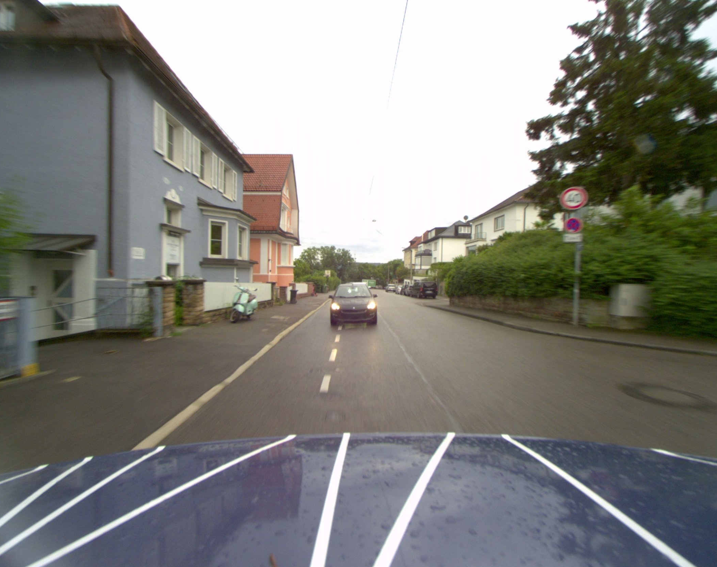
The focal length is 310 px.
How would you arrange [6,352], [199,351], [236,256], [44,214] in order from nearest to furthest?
1. [6,352]
2. [199,351]
3. [44,214]
4. [236,256]

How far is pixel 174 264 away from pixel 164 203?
2.12 meters

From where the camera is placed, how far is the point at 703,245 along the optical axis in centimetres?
862

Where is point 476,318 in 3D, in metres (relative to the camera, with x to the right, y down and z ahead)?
(4.56, 1.36, 12.30)

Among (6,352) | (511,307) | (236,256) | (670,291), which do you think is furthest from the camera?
(236,256)

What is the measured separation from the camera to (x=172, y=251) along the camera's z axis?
10.5 meters

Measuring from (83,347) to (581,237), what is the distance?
13992 millimetres

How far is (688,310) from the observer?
6.82 meters

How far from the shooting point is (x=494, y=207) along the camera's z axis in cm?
4455

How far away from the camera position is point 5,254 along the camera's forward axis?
12.8 feet

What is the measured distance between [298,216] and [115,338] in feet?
85.2

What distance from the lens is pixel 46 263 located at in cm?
822

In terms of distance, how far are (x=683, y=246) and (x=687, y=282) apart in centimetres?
216

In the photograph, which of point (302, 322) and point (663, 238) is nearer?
point (663, 238)

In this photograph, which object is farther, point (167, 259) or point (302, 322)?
point (302, 322)

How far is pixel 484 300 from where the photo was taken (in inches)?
579

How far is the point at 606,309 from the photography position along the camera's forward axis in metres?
8.43

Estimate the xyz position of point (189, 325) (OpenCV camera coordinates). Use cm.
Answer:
(-472, 116, 846)

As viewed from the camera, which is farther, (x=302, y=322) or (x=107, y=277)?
(x=302, y=322)

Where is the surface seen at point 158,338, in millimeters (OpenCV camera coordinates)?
(-4580, 1256, 6892)

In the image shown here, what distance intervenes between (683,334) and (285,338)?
375 inches

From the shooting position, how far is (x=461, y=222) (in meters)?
66.4

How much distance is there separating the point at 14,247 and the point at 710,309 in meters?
11.9
